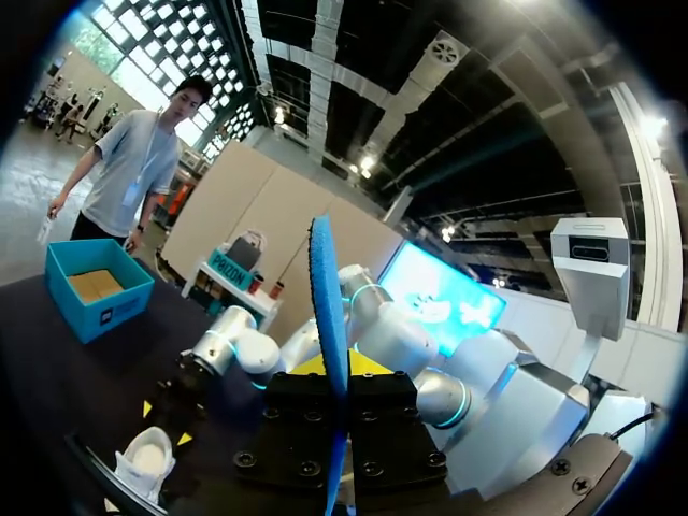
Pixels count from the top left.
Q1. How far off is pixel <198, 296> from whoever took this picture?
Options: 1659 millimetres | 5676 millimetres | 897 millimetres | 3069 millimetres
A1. 1659 millimetres

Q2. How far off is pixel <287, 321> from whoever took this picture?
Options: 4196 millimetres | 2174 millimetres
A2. 2174 millimetres

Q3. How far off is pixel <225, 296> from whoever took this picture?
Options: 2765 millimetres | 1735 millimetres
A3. 1735 millimetres

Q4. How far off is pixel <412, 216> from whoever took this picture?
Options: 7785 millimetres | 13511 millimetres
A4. 7785 millimetres

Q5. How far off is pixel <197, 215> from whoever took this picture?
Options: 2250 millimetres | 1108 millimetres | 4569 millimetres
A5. 2250 millimetres

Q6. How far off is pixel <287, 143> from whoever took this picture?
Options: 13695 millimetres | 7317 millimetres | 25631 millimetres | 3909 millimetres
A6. 7317 millimetres

